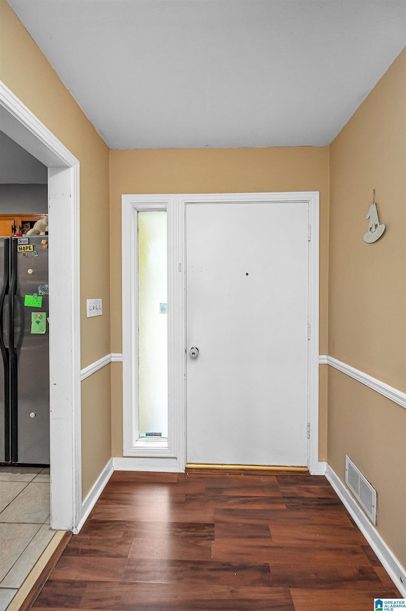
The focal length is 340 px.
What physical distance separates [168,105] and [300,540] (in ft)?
8.27

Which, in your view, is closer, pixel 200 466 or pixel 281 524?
pixel 281 524

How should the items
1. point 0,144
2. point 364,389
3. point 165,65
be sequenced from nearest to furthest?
point 165,65 < point 364,389 < point 0,144

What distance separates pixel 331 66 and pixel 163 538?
256cm

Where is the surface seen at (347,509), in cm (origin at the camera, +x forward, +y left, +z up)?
(211, -89, -126)

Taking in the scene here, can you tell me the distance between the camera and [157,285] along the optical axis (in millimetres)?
2682

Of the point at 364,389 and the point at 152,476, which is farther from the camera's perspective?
the point at 152,476

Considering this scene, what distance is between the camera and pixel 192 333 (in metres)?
2.56

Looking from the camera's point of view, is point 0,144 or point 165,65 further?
point 0,144

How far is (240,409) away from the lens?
8.35ft

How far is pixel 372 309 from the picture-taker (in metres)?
1.85

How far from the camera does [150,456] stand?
2.59m

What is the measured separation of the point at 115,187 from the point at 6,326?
1.32m

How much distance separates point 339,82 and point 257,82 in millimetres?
426

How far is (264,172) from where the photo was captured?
8.21 feet

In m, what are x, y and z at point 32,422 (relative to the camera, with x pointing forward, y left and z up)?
(2.59, 1.29, -0.88)

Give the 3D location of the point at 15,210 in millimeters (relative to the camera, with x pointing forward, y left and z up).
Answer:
(3490, 1915, 966)

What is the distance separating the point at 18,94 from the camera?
1.36m

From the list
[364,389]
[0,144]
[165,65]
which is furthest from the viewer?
[0,144]

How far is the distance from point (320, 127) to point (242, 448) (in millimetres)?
2304

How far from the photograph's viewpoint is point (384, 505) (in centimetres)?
172

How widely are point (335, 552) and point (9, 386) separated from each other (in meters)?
2.38

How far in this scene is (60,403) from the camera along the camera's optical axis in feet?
6.21
